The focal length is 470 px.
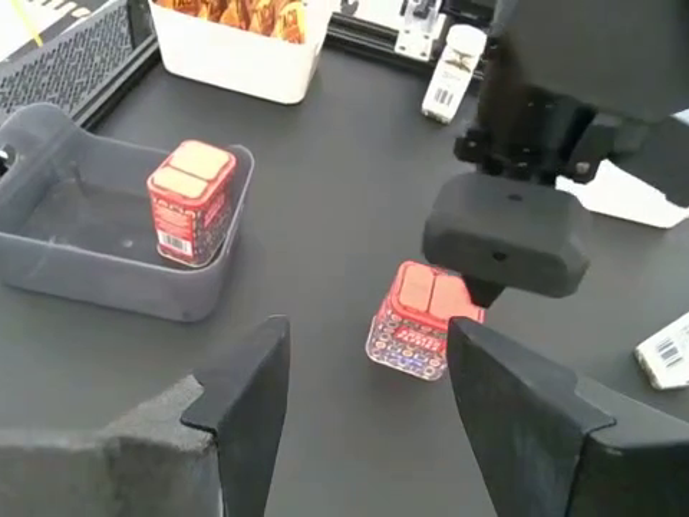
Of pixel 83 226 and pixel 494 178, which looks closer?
pixel 494 178

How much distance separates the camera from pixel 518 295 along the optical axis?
0.460 metres

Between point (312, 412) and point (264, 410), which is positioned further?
point (312, 412)

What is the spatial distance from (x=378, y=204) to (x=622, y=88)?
37.3 cm

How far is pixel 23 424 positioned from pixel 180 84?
0.410 m

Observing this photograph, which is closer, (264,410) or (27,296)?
(264,410)

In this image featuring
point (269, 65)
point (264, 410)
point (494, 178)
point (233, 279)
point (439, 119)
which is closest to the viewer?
point (264, 410)

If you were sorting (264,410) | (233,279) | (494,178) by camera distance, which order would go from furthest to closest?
(233,279) → (494,178) → (264,410)

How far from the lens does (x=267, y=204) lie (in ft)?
1.530

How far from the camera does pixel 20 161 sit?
0.369m

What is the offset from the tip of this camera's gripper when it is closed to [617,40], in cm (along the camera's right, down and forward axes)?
(6.4, -7.5, 1.1)

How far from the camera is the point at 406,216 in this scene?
0.496 m

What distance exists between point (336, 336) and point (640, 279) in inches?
13.74

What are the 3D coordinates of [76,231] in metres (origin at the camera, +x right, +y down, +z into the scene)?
(-0.237, -0.023, 0.399)

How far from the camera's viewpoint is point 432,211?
0.189 metres

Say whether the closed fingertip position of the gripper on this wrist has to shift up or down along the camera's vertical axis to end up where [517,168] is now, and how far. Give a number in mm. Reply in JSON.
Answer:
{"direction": "up", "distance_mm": 61}

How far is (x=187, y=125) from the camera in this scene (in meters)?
0.512

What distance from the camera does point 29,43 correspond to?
188.5 cm

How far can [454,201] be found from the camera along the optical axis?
18.8 cm

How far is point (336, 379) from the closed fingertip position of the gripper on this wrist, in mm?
269

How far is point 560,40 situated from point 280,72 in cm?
45.3

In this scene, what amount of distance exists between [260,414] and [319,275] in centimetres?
34.6

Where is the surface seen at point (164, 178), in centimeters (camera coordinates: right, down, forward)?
(-13.5, -6.0, 34.4)

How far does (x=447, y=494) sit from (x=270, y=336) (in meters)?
0.296

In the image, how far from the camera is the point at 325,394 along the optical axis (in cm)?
35.8

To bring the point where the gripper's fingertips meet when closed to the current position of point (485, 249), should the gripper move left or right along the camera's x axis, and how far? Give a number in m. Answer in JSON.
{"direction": "right", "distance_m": 0.048}

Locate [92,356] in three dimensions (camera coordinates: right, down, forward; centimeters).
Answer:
(-18.8, 7.3, 33.6)
